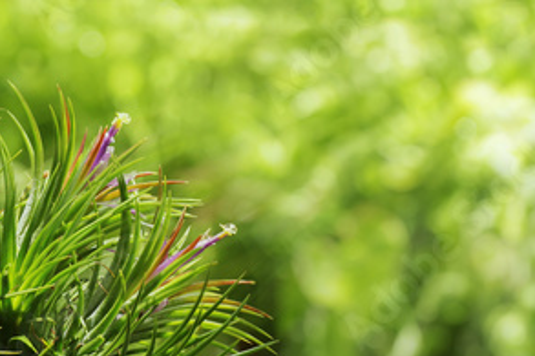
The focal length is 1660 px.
- Please tell me the depth of the pink flower spike seen at (104, 145) as seen from the camera. (in mm) Leave out the unit.
= 555
- Give the depth of pixel (123, 318) relative to the camera. (in mm) Leave out the unit.
= 539
- Please report the distance between the lens and pixel (121, 280). (in mm) Leave out the unit.
= 527
- How far does pixel (121, 280) sit from the pink flower spike seen at (104, 145)? (in mm) Leave out the unit.
= 54
